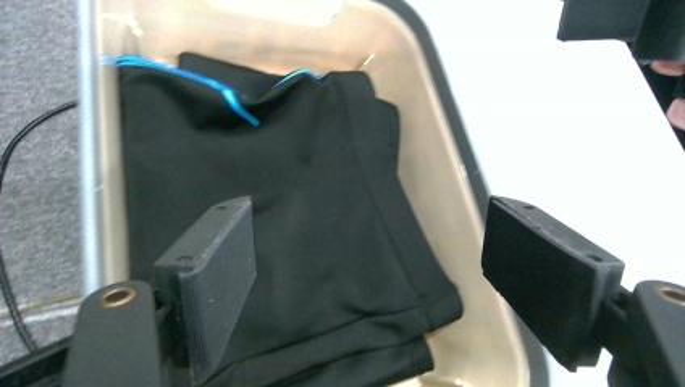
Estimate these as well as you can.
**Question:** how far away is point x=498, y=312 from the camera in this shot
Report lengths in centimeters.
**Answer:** 19.7 centimetres

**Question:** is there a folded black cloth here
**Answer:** yes

